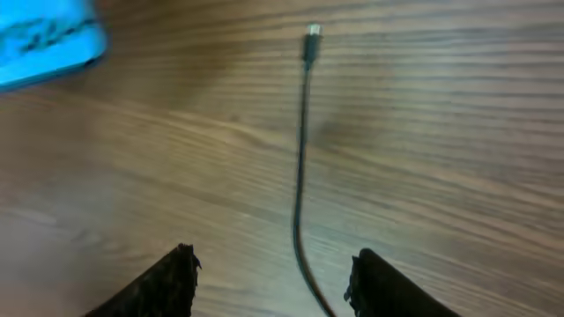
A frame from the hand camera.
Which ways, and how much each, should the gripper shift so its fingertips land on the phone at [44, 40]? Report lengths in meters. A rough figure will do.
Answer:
left by 0.08 metres, up by 0.07 metres and forward by 0.03 metres
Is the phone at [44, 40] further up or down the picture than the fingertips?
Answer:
up
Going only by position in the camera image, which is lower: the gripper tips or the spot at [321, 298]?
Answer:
the spot at [321, 298]
